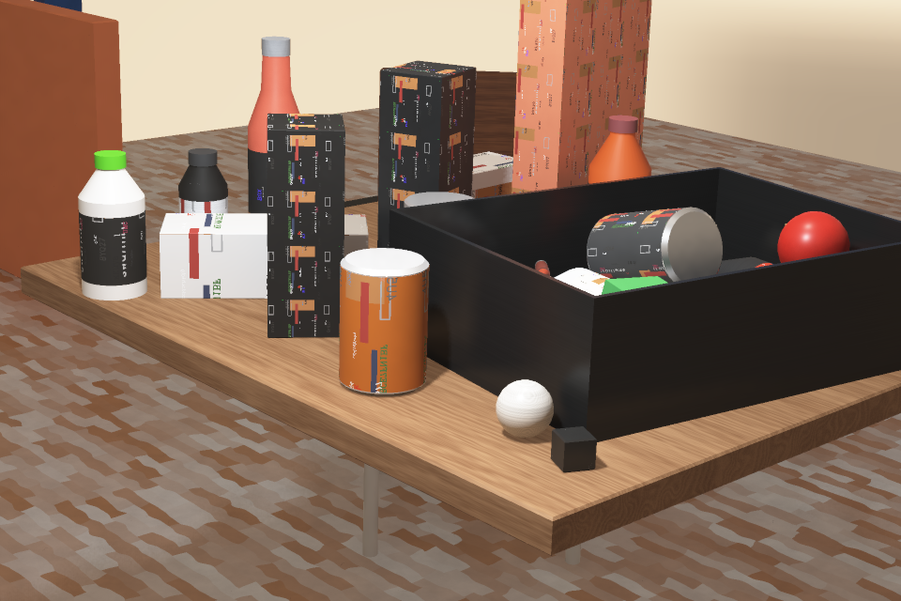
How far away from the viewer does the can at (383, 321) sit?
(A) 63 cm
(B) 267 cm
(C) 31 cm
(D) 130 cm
(D)
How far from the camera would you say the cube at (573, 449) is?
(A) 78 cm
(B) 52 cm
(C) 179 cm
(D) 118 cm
(D)
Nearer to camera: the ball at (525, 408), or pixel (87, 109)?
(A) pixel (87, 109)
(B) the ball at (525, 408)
(B)
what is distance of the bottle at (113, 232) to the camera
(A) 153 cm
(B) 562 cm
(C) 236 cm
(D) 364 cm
(A)
